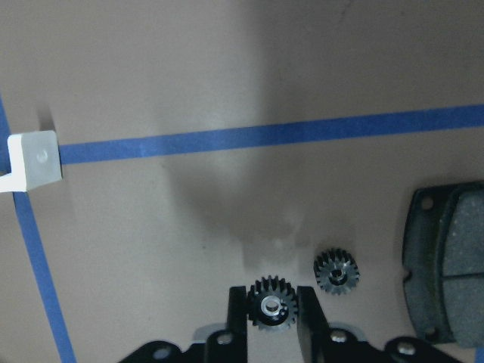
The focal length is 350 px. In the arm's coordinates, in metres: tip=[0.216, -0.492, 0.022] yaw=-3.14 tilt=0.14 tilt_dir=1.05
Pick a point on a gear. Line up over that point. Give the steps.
Gear: at (336, 272)
Where the gripper would land: (271, 308)
Offset right in the picture ≈ 0.033 m
Offset up in the picture ≈ 0.006 m
Picture right, in the arm's axes = (cos(yaw), sin(yaw)) = (cos(-3.14), sin(-3.14)) = (-1.000, -0.002)
Picture up, in the arm's axes = (-sin(yaw), cos(yaw)) = (0.002, -1.000)
Move = offset right × picture right + offset up × picture up = 0.033 × (-1.000, -0.002) + 0.006 × (0.002, -1.000) = (-0.033, -0.006) m
Goal = tip + move = (0.216, -0.492) + (-0.033, -0.006) = (0.183, -0.498) m
Length of the move = √((-0.033)² + (-0.006)²) = 0.034 m
Already lined up (within 0.02 m)? 0.034 ≥ 0.02, so no
